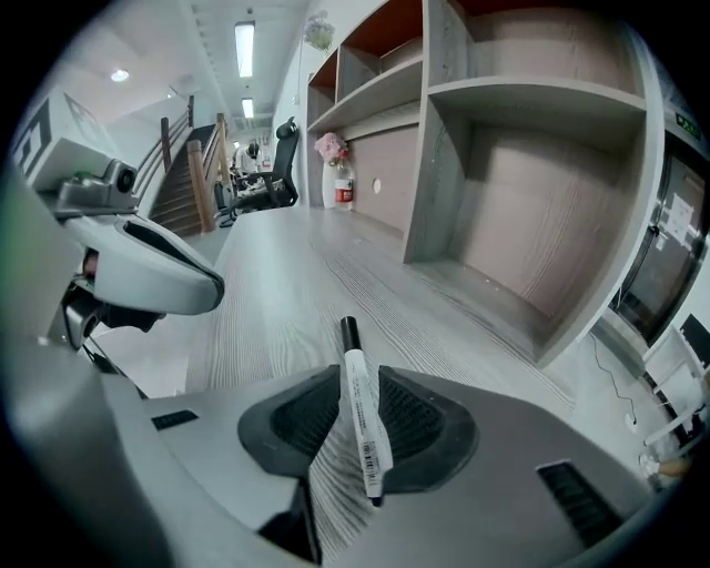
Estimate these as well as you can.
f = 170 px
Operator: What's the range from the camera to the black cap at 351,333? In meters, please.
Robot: 0.146 m
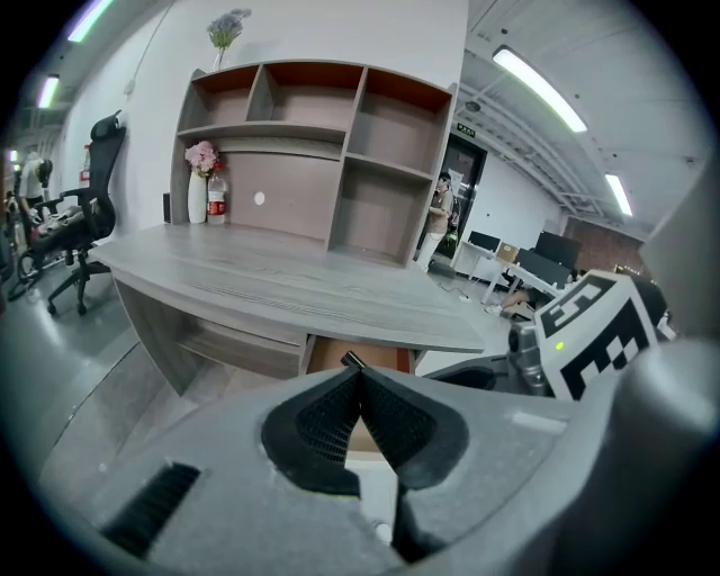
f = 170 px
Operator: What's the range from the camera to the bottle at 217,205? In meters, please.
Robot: 0.482 m
